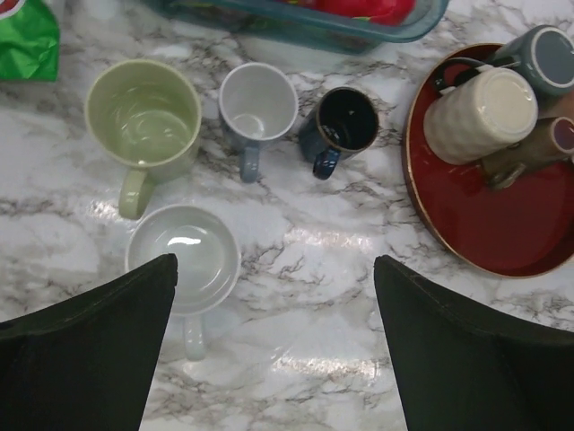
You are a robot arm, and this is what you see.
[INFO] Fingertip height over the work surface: 0.224 m
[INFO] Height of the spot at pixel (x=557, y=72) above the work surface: 0.091 m
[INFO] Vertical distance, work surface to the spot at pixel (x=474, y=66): 0.069 m
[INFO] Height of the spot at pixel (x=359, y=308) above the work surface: 0.000 m
